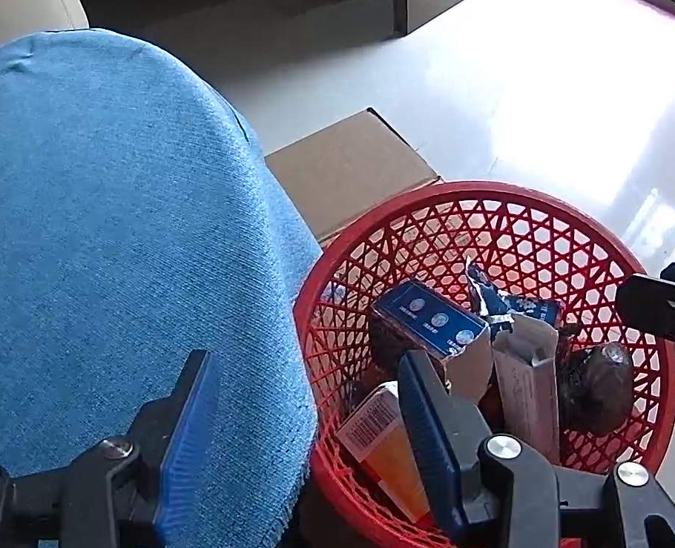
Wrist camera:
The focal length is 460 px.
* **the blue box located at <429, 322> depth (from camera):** 292 mm
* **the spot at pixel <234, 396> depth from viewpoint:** 188 mm
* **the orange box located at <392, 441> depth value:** 245 mm
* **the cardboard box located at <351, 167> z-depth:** 467 mm
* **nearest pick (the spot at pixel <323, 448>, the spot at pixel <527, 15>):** the spot at pixel <323, 448>
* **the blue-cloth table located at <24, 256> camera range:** 235 mm
